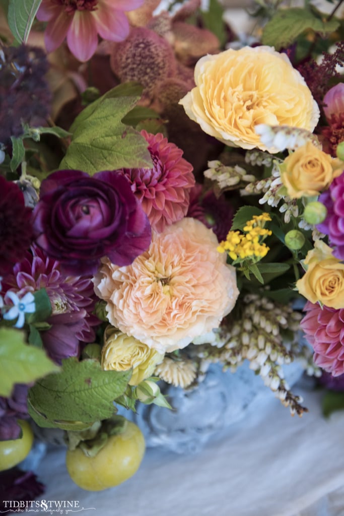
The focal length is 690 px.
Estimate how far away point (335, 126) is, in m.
0.456
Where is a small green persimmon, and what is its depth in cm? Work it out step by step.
Pixel: (108, 461)
Endpoints: (72, 479), (144, 441)
Apparent size = sqrt((144 - 72)^2 + (479 - 441)^2) = 81 px
Physical size: about 5.7 cm
Depth = focal length * physical size / apparent size = 690 * 5.7 / 81 = 48.6 cm
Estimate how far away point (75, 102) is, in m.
0.564
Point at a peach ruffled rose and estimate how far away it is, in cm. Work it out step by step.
Pixel: (170, 287)
Endpoints: (109, 320), (224, 258)
Apparent size = sqrt((224 - 109)^2 + (320 - 258)^2) = 131 px
Physical size: about 8.3 cm
Depth = focal length * physical size / apparent size = 690 * 8.3 / 131 = 43.7 cm
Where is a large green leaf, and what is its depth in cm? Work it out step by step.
Pixel: (76, 394)
Endpoints: (28, 410), (130, 376)
Apparent size = sqrt((130 - 28)^2 + (410 - 376)^2) = 108 px
Physical size: about 6.5 cm
Depth = focal length * physical size / apparent size = 690 * 6.5 / 108 = 41.5 cm
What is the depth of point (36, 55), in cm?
39.4
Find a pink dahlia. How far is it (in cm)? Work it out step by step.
Pixel: (61, 300)
Endpoints: (27, 253), (79, 352)
Apparent size = sqrt((79 - 27)^2 + (352 - 253)^2) = 112 px
Physical size: about 6.9 cm
Depth = focal length * physical size / apparent size = 690 * 6.9 / 112 = 42.5 cm
